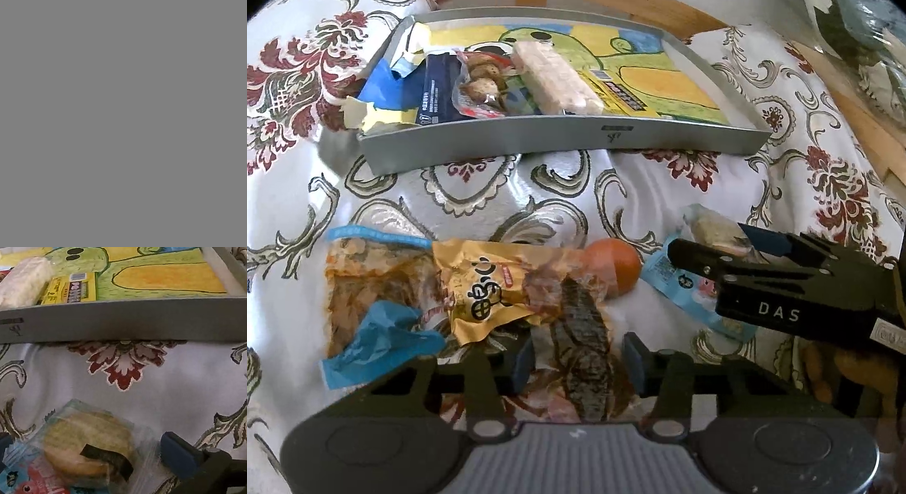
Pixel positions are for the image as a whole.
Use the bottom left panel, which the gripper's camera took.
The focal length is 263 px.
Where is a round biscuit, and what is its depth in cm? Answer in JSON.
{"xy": [76, 437], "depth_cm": 13.4}
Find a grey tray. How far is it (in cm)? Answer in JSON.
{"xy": [119, 328], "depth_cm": 17.8}
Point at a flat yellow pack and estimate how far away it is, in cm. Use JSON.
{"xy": [72, 290], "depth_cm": 23.1}
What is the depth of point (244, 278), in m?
0.173
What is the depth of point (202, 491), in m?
0.063
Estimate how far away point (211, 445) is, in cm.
13.9
